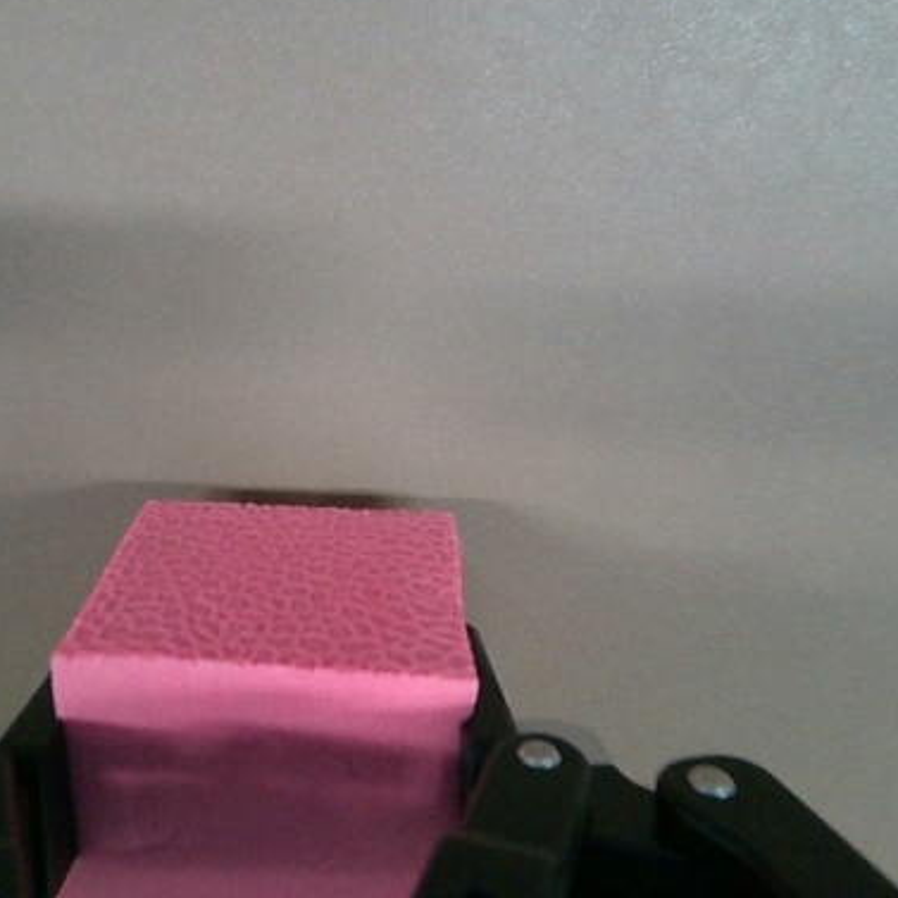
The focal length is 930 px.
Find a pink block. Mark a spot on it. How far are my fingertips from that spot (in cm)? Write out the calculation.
Where the fingertips would meet: at (278, 665), depth ~ 16.4 cm
Pink block: at (267, 677), depth ~ 12.0 cm
Ahead = object depth - fingertip depth = 12.0 - 16.4 = -4.4 cm
Right of the fingertips ~ 0.2 cm
Down from the fingertips ~ -1.4 cm
Total distance = sqrt(ahead**2 + right**2 + down**2) = sqrt((-4.4)**2 + 0.2**2 + (-1.4)**2) = 4.6 cm
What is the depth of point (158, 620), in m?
0.13
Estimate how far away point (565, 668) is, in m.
0.21
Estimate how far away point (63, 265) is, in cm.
18.8
